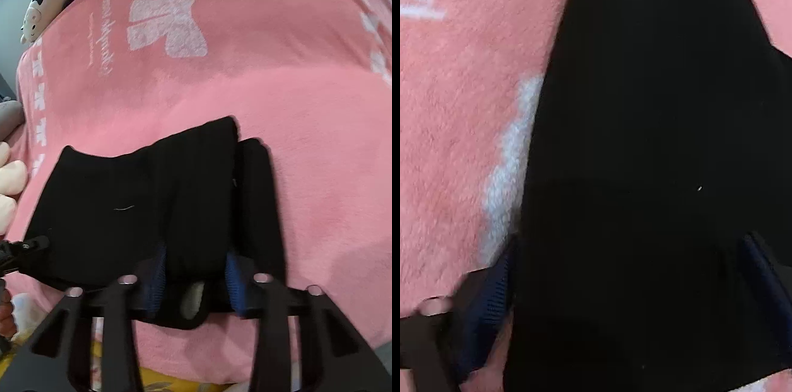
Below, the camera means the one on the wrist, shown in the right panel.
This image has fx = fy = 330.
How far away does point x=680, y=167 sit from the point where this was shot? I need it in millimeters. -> 132 mm
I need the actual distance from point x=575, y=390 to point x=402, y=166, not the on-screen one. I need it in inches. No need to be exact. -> 4 in
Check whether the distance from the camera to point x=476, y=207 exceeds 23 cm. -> No
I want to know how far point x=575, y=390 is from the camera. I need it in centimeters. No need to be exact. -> 10 cm
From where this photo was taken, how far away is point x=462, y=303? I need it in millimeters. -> 82 mm
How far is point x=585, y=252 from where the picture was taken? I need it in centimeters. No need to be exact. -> 11 cm
